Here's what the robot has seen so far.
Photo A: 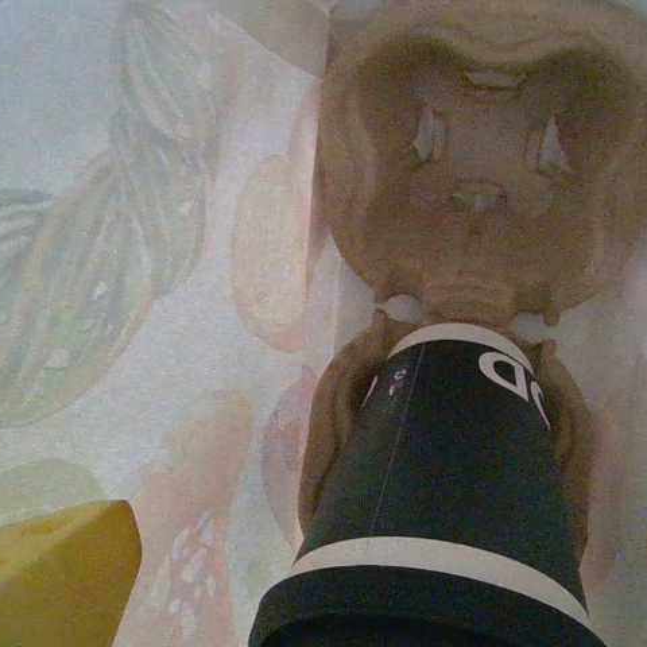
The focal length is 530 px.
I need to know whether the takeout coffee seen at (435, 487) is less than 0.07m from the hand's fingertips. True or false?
true
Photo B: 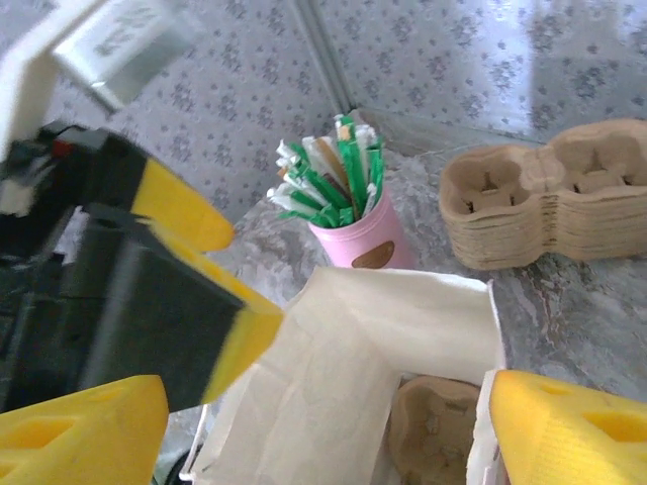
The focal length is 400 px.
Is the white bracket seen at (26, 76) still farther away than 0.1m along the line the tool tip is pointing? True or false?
false
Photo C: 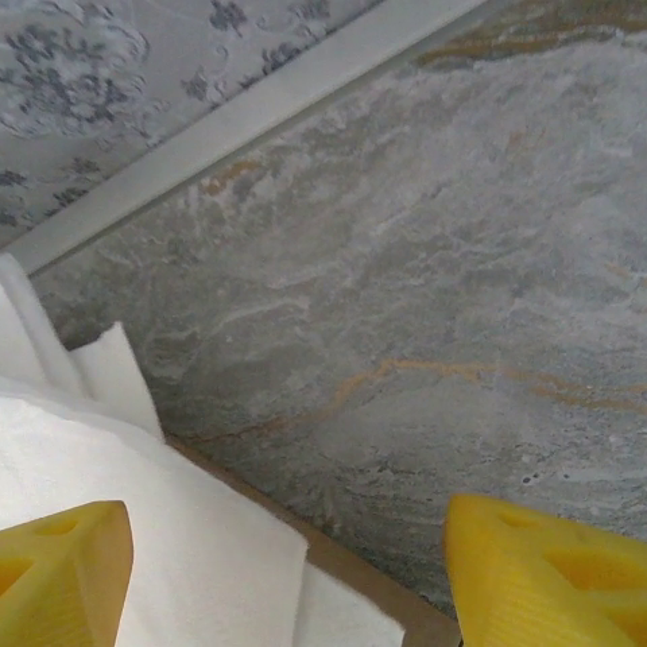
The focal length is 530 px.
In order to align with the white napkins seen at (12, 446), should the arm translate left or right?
left
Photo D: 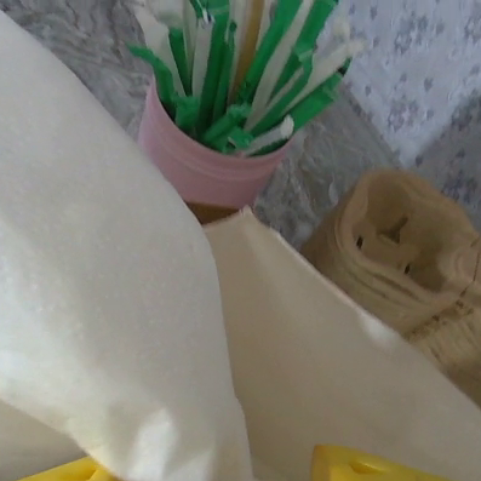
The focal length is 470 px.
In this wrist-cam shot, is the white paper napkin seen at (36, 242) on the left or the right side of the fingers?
left
